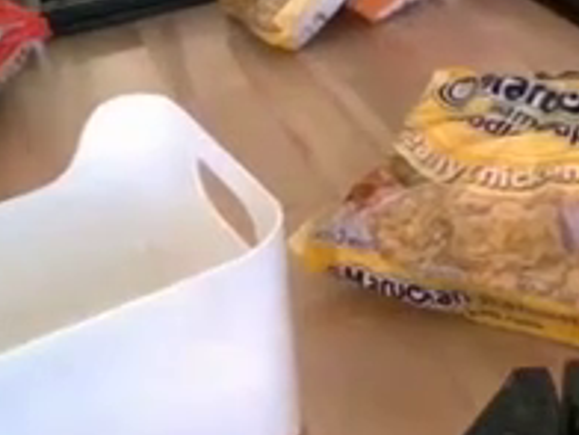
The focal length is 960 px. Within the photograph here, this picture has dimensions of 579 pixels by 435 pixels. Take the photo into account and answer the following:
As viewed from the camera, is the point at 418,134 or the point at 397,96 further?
the point at 397,96

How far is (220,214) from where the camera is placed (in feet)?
1.145

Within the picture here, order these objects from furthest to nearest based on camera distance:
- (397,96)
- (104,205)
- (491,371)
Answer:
(397,96), (104,205), (491,371)

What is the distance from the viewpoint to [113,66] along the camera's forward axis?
64.3 centimetres

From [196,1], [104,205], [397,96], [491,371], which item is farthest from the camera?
[196,1]

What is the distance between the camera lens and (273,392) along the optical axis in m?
0.288

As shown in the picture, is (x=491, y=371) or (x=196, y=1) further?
(x=196, y=1)

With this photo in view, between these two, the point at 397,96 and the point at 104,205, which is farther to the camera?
the point at 397,96

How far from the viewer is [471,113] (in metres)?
0.374

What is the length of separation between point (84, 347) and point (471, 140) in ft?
0.573

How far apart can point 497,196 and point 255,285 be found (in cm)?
11.4

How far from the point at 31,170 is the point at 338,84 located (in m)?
0.171

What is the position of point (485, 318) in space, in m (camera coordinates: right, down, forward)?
(0.070, 0.036, 0.336)

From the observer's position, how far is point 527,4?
618 millimetres

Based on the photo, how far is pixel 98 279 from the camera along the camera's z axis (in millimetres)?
386

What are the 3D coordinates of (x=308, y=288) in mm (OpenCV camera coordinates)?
(9, 28, 386)

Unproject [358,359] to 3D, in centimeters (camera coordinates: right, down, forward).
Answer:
(2.5, 5.0, 34.2)

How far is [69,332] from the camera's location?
24.8cm

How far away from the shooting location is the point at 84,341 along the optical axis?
0.824 feet

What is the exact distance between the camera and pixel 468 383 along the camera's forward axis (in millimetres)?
319

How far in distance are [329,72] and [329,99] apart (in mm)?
40

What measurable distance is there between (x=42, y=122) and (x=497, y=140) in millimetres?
309

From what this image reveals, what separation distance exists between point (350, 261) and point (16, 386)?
14.8 cm
